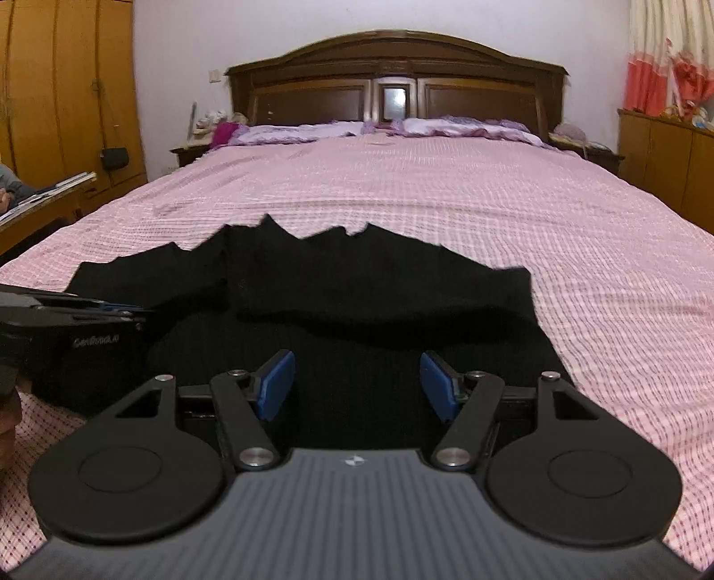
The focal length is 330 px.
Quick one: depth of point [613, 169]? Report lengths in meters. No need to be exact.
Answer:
Around 1.41 meters
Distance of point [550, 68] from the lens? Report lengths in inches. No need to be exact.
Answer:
Around 59 inches
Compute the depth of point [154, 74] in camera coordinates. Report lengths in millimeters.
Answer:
Around 1896 millimeters
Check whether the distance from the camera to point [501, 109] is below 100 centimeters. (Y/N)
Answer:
N
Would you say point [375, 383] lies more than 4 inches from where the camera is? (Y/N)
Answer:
Y
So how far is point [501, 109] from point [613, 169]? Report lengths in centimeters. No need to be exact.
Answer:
Around 76 centimeters
